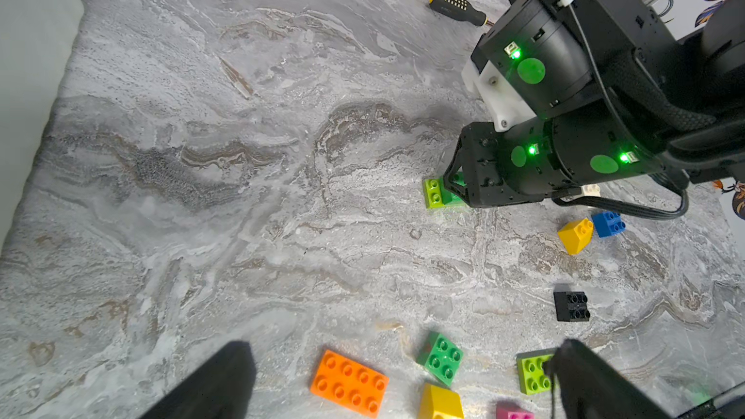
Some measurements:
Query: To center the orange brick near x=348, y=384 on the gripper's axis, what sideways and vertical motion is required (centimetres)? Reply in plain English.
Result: To center the orange brick near x=348, y=384 on the tool axis, the gripper moves 5.0 centimetres left and 19.1 centimetres down.
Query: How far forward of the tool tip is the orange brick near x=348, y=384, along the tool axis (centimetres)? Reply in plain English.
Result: The approach-axis offset between the TCP and the orange brick near x=348, y=384 is 11.3 centimetres.
